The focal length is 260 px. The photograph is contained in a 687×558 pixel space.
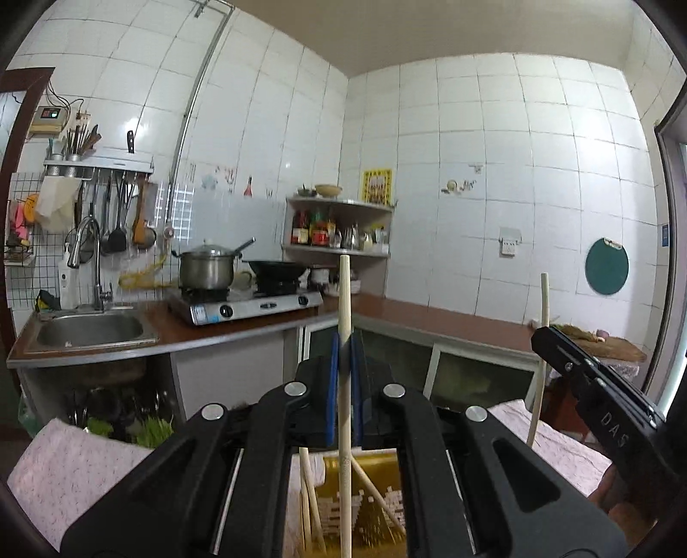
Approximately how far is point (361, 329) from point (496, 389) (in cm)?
75.8

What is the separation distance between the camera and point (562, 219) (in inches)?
45.84

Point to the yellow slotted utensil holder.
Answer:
[378,507]

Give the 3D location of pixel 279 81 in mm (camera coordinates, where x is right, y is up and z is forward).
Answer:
(-448, 1359, 1474)

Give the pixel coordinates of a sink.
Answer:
(91, 331)

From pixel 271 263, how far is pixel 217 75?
1.191m

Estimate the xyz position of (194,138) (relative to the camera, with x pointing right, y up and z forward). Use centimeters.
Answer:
(-79.3, 72.4, 112.2)

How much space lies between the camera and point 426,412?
0.219 ft

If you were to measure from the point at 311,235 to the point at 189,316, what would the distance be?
1068 millimetres

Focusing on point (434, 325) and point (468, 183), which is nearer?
point (434, 325)

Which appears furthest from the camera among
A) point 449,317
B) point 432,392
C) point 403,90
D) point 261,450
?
point 403,90

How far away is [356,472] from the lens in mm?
187

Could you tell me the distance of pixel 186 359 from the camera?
76.9 cm

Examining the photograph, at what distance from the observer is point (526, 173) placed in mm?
1282

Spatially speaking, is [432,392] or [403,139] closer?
[432,392]

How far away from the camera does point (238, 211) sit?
1.455 meters

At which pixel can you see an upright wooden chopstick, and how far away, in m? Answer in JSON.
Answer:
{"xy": [344, 310], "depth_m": 0.127}

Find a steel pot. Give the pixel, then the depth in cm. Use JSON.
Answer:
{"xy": [207, 271], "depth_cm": 95.8}

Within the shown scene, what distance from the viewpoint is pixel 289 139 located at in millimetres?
1668

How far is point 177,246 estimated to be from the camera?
116.2 cm

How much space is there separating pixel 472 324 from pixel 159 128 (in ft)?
6.365
